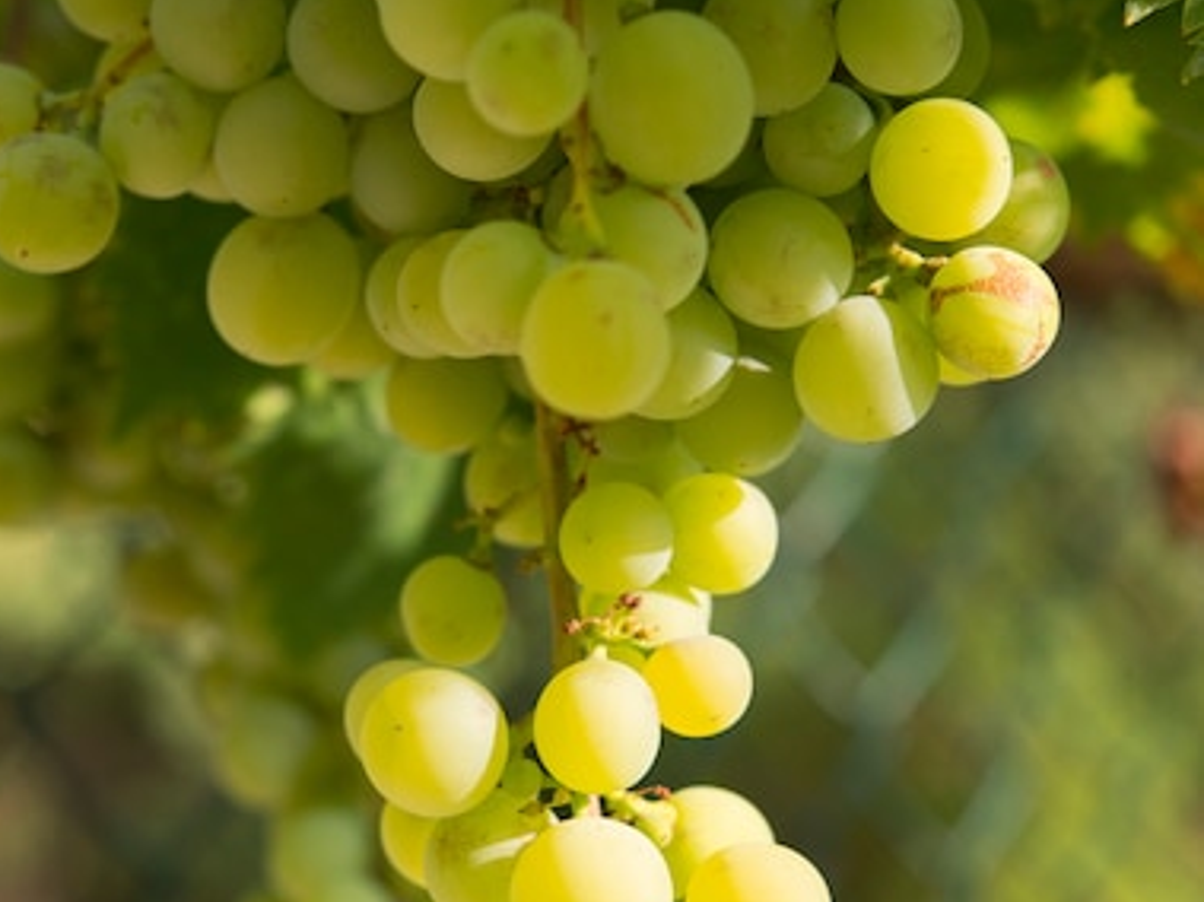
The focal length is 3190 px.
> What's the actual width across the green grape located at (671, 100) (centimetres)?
Somewhere near 1.6 cm.
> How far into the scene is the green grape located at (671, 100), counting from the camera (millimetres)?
The green grape located at (671, 100) sits about 299 mm away.
